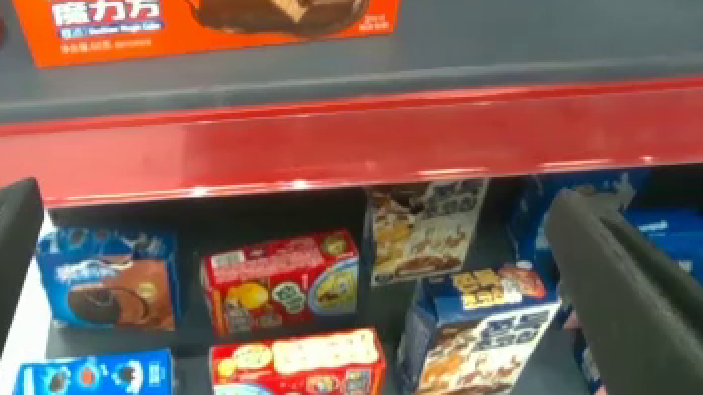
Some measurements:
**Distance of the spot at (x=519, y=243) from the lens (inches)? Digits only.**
27.8

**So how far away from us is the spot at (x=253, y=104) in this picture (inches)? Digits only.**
11.3

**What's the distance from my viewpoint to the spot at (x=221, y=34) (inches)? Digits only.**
11.6

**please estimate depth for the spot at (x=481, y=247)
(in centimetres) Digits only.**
71.3

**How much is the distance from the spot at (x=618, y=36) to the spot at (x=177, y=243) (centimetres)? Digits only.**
42.8

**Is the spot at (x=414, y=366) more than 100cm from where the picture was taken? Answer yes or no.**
no

